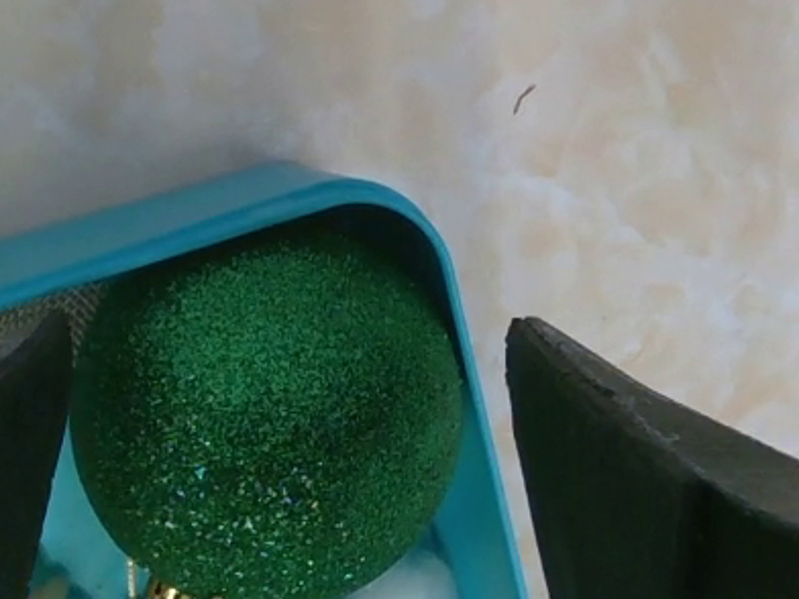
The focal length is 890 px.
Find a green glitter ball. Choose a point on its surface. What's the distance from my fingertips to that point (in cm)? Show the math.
Where the fingertips would meet: pixel (286, 331), depth ≈ 14.9 cm
Green glitter ball: pixel (270, 388), depth ≈ 15.2 cm
Ahead = object depth - fingertip depth = 15.2 - 14.9 = 0.3 cm
Right of the fingertips ≈ -0.3 cm
Down from the fingertips ≈ 1.0 cm
Distance = sqrt(ahead^2 + right^2 + down^2) = sqrt(0.3^2 + (-0.3)^2 + 1.0^2) = 1.1 cm
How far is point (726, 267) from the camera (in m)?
0.261
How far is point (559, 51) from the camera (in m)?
0.238
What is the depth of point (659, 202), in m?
0.252
